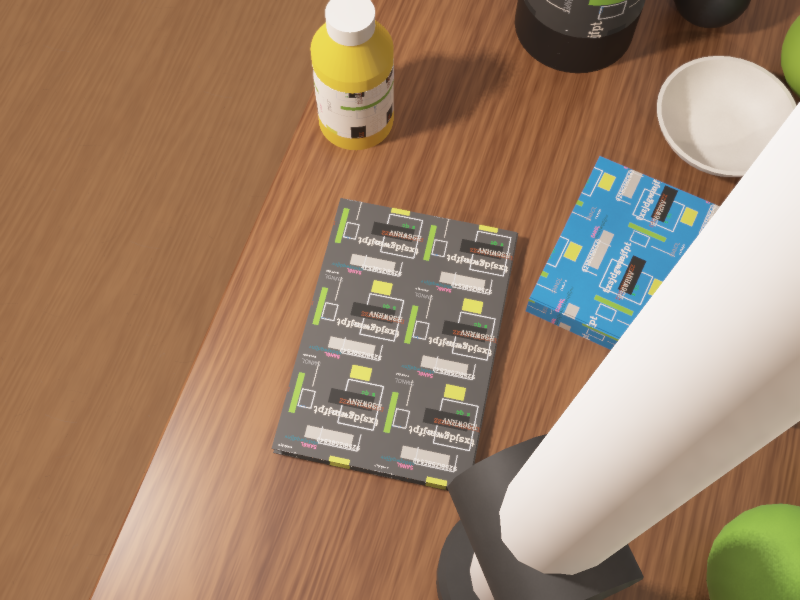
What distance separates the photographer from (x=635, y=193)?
26.38 inches

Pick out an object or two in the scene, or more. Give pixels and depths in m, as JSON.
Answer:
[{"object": "book", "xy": [398, 345], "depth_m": 0.636}, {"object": "bowl", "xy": [722, 113], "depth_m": 0.716}]

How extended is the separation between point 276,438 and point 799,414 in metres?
0.41

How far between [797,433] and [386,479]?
255mm

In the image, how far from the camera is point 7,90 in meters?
1.85

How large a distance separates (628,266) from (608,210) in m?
0.04

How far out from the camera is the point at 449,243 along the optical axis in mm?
666

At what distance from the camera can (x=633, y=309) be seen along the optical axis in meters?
0.64

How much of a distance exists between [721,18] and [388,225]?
28.3 centimetres

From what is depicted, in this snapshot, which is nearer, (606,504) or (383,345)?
(606,504)

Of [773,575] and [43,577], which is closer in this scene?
[773,575]

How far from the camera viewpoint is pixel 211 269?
1.71 metres

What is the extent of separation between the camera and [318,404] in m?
0.62

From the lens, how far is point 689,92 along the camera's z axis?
2.344 feet

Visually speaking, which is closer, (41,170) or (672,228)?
(672,228)

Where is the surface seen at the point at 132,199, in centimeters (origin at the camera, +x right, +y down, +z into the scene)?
(-46.5, -17.5, 176.4)

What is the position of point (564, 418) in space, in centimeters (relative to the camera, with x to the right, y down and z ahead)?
(5.6, 4.0, 34.3)

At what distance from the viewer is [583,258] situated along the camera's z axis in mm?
651
